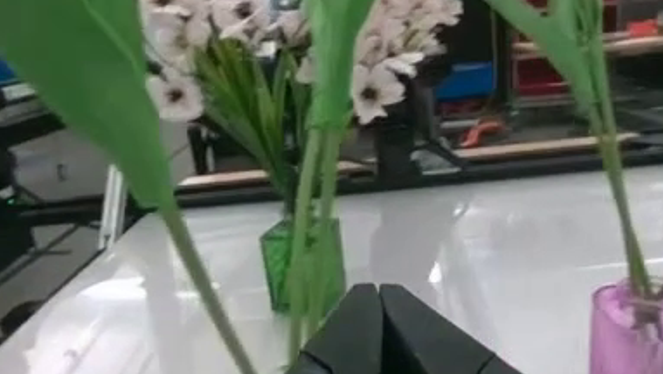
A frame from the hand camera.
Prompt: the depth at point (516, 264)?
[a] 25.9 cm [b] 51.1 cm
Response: [b]

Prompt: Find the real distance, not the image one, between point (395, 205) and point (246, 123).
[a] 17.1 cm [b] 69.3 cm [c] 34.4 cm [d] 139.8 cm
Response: [c]

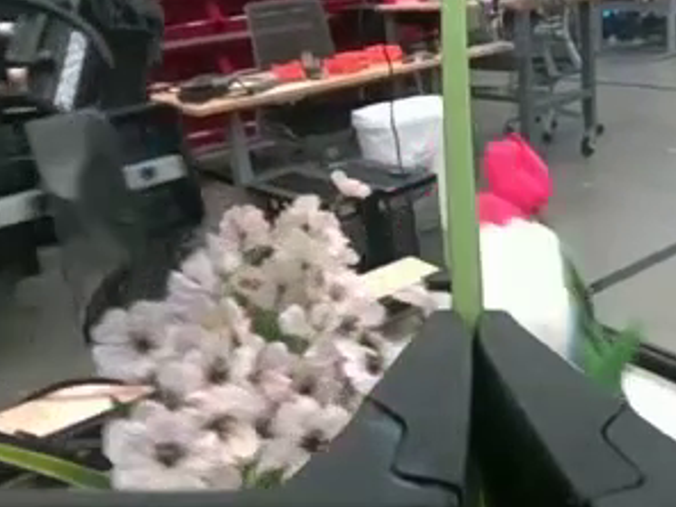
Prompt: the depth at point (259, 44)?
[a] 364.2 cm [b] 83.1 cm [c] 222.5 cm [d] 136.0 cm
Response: [a]

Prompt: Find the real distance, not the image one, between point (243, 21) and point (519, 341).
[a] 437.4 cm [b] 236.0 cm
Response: [a]

